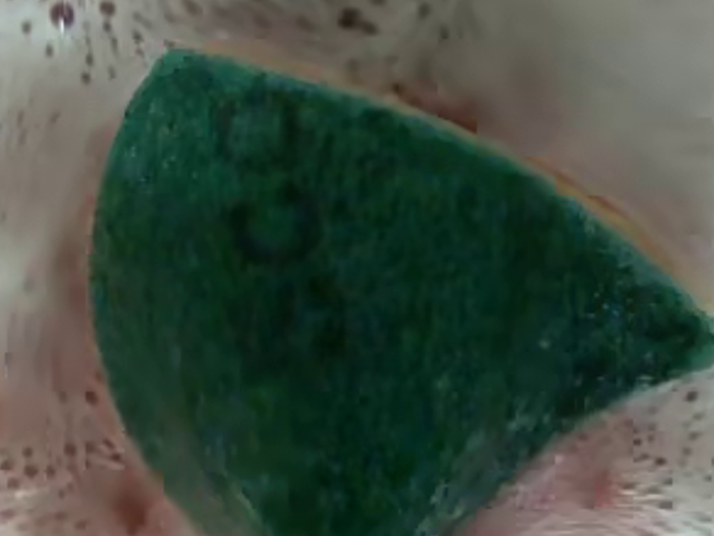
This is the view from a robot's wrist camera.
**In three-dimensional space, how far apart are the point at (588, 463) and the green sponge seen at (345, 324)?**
1.6 inches

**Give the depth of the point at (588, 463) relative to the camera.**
3.9 inches

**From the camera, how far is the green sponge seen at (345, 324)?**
3.1 inches

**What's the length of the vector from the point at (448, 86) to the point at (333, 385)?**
1.4 inches

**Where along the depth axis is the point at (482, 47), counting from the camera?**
3.6 inches

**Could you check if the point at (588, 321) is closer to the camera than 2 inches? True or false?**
False

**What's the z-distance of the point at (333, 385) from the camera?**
3.1 inches

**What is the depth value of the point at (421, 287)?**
3.1 inches

